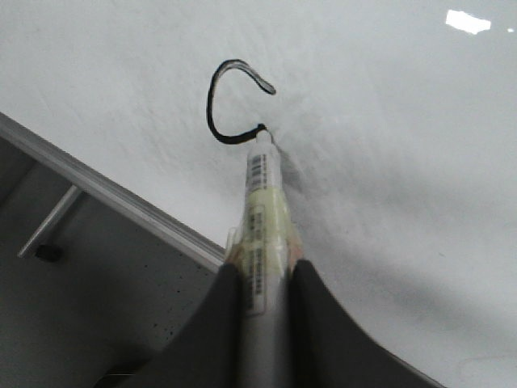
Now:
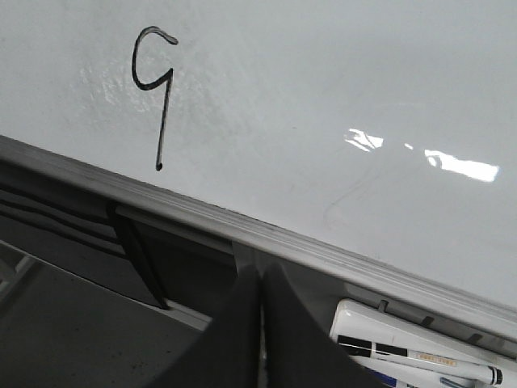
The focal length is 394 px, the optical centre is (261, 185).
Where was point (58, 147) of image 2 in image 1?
[116, 176]
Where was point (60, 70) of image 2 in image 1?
[113, 88]
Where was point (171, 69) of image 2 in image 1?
[262, 125]
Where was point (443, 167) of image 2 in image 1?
out of view
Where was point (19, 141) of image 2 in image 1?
[72, 156]
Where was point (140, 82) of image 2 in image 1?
[218, 130]
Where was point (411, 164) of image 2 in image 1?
out of view
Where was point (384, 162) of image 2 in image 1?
out of view
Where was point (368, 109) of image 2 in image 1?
out of view
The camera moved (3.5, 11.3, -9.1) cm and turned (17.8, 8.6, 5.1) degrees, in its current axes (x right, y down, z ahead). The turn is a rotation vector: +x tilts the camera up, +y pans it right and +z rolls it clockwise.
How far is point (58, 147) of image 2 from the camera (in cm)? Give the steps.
In image 1: (116, 176)
Lens distortion: small
Without the rotation = (116, 176) rotated by (-17.8, -8.6, -5.1) degrees = (40, 324)
Shift in y = 324 - 147 = 177 px
Pixels from centre = 324 - 185 = 139 px
Depth = (focal length * move down - pixels from centre * move ahead) / shift = (394 * 11.3 - 139 * (-9.1)) / 177 = (4452.2 - (-1264.9)) / 177 = 5717.1 / 177 = 32.3 cm
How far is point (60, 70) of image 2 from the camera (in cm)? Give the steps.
In image 1: (113, 88)
Lens distortion: small
Without the rotation = (113, 88) rotated by (-17.8, -8.6, -5.1) degrees = (42, 227)
Shift in y = 227 - 70 = 157 px
Pixels from centre = 227 - 185 = 42 px
Depth = (focal length * move down - pixels from centre * move ahead) / shift = (394 * 11.3 - 42 * (-9.1)) / 157 = (4452.2 - (-382.2)) / 157 = 4834.4 / 157 = 30.8 cm
